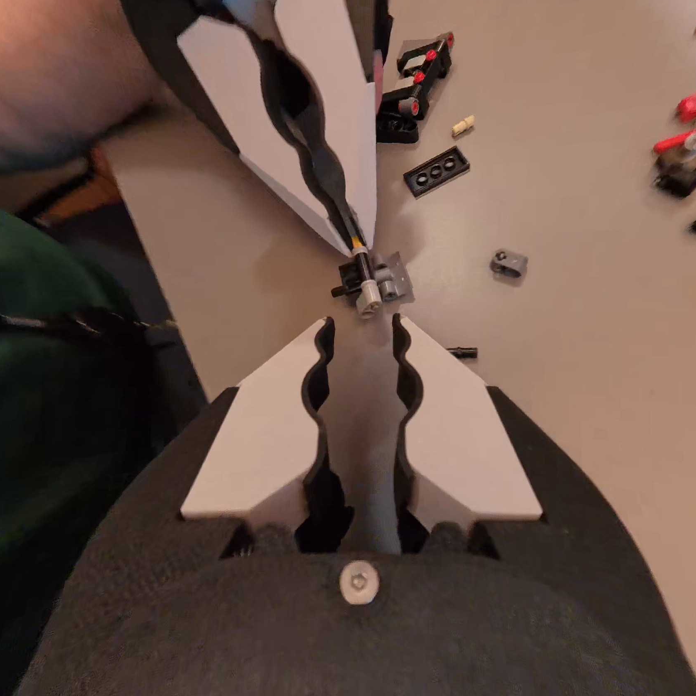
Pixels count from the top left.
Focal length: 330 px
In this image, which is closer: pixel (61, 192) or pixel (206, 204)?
pixel (206, 204)

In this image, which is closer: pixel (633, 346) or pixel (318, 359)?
pixel (318, 359)

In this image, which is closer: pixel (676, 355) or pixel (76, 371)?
pixel (676, 355)

